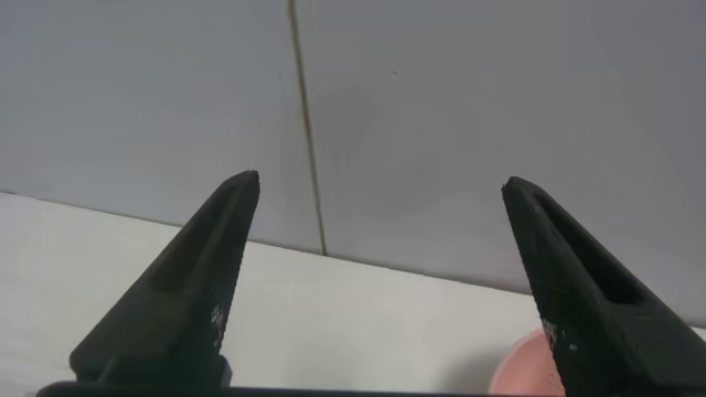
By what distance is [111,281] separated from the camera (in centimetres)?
34.7

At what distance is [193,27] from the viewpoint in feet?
0.70

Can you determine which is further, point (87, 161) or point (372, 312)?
point (87, 161)

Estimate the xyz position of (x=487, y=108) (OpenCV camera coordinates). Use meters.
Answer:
(0.081, -0.055, 0.211)

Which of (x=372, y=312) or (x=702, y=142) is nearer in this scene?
(x=702, y=142)

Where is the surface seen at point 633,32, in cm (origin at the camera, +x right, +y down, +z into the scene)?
(13.3, -8.0, 16.6)

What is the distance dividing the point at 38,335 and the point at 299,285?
0.758 ft

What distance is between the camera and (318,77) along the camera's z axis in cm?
22.1

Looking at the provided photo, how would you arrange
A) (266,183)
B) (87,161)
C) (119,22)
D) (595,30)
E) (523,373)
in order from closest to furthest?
(595,30)
(119,22)
(523,373)
(266,183)
(87,161)

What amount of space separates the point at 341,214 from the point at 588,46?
208 millimetres

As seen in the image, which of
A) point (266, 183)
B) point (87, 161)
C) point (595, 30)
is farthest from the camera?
point (87, 161)

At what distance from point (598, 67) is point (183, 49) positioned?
0.24 metres

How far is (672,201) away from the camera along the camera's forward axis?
230 mm

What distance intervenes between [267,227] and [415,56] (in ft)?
0.74

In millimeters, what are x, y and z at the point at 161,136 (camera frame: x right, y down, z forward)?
(-155, -55, 293)

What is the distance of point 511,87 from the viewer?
0.20 meters

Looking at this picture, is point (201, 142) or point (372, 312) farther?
point (372, 312)

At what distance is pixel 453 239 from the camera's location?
1.006 ft

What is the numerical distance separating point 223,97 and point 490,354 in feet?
0.94

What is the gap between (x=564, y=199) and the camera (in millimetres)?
248

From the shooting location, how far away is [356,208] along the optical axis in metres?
0.31

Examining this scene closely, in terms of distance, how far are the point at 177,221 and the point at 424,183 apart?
0.27 meters

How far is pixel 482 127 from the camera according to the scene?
0.724ft
